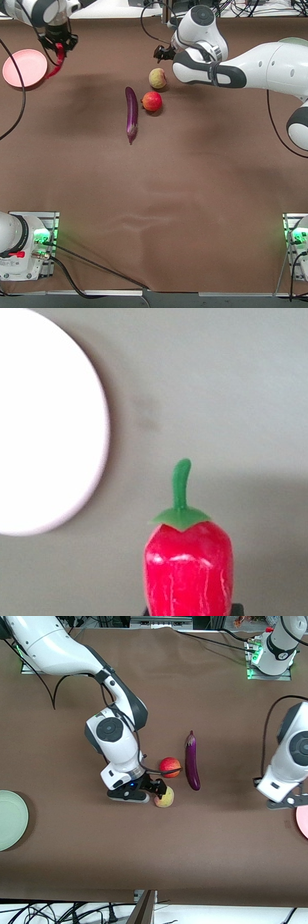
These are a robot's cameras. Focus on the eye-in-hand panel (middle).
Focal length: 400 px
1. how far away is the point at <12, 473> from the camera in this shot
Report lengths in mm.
394 millimeters
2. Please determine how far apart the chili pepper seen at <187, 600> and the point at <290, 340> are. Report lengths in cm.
24.8 centimeters
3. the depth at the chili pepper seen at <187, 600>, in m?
0.123 meters
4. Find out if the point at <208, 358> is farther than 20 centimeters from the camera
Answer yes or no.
Yes
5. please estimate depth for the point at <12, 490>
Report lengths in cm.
39.5 centimeters
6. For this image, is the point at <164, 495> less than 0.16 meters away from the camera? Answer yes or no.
No
